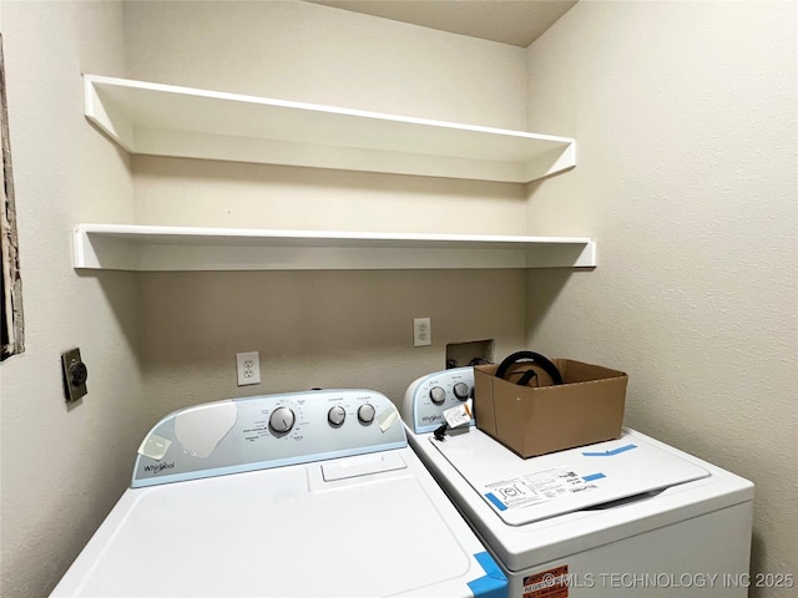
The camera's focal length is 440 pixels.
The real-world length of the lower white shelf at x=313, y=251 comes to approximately 157.6 cm.
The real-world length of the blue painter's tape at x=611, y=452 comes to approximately 12.9 cm.
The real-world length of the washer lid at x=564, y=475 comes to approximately 53.4 cm.
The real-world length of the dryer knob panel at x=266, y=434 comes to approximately 62.3 cm.
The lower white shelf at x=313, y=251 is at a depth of 140.0 cm.
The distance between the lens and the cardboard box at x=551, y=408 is 101.3 cm.
